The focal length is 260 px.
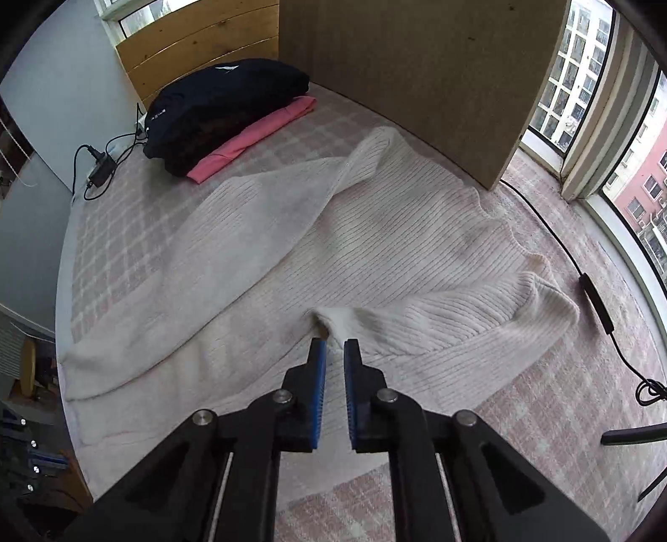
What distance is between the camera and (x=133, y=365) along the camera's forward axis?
0.182m

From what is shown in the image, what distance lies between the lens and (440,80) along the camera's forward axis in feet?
0.741

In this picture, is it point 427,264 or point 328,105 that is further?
point 328,105

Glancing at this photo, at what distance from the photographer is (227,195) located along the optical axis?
21.7 centimetres

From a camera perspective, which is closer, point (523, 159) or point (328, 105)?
point (523, 159)

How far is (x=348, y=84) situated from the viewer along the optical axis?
33.9 cm

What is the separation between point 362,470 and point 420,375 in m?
0.078

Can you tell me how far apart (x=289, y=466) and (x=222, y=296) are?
5.59 inches

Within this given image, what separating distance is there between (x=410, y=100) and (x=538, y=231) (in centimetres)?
23.0

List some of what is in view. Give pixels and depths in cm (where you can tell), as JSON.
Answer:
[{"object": "sweater", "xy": [375, 250], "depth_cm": 22.2}, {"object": "blanket", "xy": [122, 233], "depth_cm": 28.9}, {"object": "black cable", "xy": [594, 300]}, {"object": "cardboard panel", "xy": [417, 73], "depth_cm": 24.3}, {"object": "folded panel", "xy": [341, 321], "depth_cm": 16.4}]

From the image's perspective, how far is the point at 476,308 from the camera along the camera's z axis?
158 millimetres

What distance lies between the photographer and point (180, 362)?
0.620ft

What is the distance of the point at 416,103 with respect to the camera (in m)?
0.274

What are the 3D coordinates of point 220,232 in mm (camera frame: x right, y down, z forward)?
(-100, -35, 212)

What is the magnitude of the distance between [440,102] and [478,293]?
0.782 feet

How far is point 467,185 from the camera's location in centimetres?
24.8

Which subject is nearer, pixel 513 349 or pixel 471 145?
pixel 513 349

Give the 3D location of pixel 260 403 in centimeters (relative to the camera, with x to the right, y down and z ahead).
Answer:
(-2.4, 4.3, 7.3)
